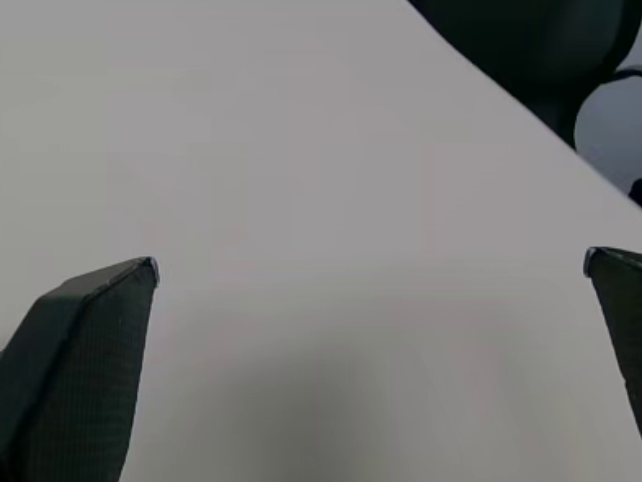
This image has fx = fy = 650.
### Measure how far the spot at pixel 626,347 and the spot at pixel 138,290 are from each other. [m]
0.072

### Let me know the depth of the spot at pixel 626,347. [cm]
9.4

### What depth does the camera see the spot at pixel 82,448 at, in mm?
74

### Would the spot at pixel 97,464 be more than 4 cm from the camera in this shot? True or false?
true

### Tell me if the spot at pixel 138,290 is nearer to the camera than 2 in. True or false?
false

